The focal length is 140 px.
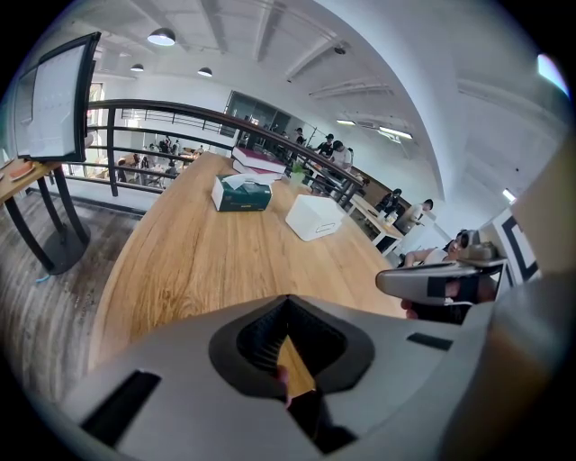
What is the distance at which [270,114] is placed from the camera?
4.740m

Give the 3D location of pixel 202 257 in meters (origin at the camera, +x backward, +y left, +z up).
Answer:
(-0.231, 0.163, -0.055)

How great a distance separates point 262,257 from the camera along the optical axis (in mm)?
303

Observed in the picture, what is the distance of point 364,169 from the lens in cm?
474.7

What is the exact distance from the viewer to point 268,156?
0.671 meters

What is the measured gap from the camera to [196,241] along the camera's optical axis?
9.81 inches

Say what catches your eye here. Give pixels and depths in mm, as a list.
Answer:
- pack (241, 194): 347 mm
- holder (314, 217): 387 mm

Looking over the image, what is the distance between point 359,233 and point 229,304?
2.520ft

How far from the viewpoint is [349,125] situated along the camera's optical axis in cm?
494.7

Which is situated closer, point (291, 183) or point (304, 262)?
point (304, 262)

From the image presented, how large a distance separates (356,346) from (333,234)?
55.8 centimetres

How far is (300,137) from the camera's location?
15.562ft

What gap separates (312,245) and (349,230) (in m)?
0.370

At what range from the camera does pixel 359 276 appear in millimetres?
422

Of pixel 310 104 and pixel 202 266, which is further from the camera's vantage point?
pixel 310 104

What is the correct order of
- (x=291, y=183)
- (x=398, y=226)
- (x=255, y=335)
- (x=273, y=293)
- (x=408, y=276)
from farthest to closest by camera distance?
(x=398, y=226)
(x=291, y=183)
(x=273, y=293)
(x=408, y=276)
(x=255, y=335)

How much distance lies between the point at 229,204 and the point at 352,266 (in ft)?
1.469

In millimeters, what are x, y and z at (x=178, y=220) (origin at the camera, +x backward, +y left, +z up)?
(-261, 248, 21)
